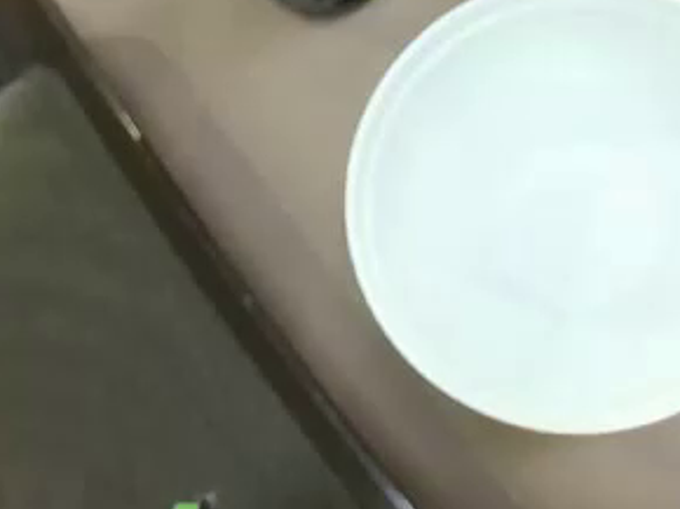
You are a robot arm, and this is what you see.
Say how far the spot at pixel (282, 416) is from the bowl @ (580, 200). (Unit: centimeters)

~11.1 centimeters

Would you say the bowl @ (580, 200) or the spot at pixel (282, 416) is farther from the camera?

the spot at pixel (282, 416)

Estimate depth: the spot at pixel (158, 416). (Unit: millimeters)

~263 millimeters

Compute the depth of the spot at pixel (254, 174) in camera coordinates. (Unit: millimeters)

~266 millimeters

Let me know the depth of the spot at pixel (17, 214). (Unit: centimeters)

~28.6 centimeters

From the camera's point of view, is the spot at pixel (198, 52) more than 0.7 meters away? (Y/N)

N

